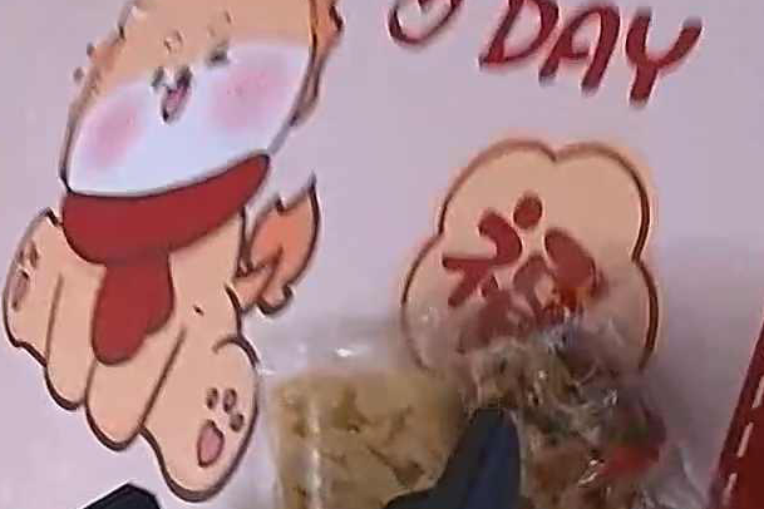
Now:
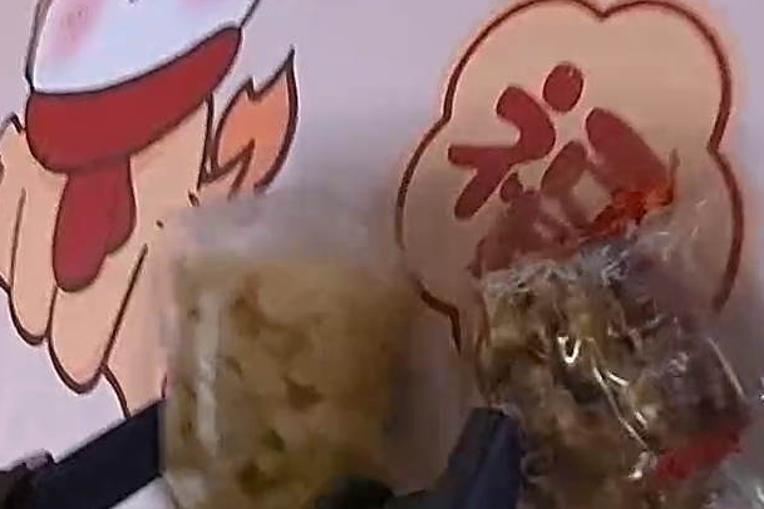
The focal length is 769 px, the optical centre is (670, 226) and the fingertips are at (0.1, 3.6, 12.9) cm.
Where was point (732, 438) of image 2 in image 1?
[653, 452]
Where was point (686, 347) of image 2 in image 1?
[615, 388]
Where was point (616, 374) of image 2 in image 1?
[567, 410]
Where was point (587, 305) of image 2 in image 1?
[542, 366]
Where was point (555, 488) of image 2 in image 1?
[530, 493]
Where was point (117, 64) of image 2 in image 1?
[154, 175]
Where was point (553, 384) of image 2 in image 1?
[524, 422]
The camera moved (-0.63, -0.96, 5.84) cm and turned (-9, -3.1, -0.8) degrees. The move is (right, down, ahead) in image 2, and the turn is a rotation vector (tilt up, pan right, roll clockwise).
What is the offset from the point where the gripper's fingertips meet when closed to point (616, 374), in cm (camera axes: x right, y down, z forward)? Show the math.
In image 1: (567, 410)
Lens distortion: small
Corrected for the turn = (567, 410) rotated by (9, 3.1, 0.8) degrees = (610, 284)
Disparity in y = 284 - 374 = -90 px
Pixels from centre = 284 - 226 = 58 px
Depth = (focal length · move down - pixels from centre · move ahead) / disparity = (769 · (-0.96) - 58 · 5.84) / (-90) = (-738.24 - 338.72) / (-90) = -1076.96 / (-90) = 12.0 cm
Right of the camera = (x - centre x) · depth / focal length = (616 - 670) · 12.0 / 769 = -0.8 cm
Down from the camera = (y - centre y) · depth / focal length = (374 - 226) · 12.0 / 769 = 2.3 cm
From the fingertips = (right, down, depth) - fingertips = (-0.8, 2.3, 12.0) - (0.1, 3.6, 12.9) = (-0.9, -1.3, -0.9) cm
Would the fingertips close on that exact spot? maybe
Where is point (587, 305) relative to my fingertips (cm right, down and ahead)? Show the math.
In image 1: (542, 366)
Lens distortion: small
Corrected for the turn = (542, 366) rotated by (9, 3.1, 0.8) degrees = (585, 242)
Disparity in y = 242 - 305 = -63 px
Pixels from centre = 242 - 226 = 16 px
Depth = (focal length · move down - pixels from centre · move ahead) / disparity = (769 · (-0.96) - 16 · 5.84) / (-63) = (-738.24 - 93.44) / (-63) = -831.68 / (-63) = 13.2 cm
Right of the camera = (x - centre x) · depth / focal length = (587 - 670) · 13.2 / 769 = -1.4 cm
Down from the camera = (y - centre y) · depth / focal length = (305 - 226) · 13.2 / 769 = 1.4 cm
From the fingertips = (right, down, depth) - fingertips = (-1.4, 1.4, 13.2) - (0.1, 3.6, 12.9) = (-1.5, -2.2, 0.3) cm
Would the fingertips close on that exact spot? no
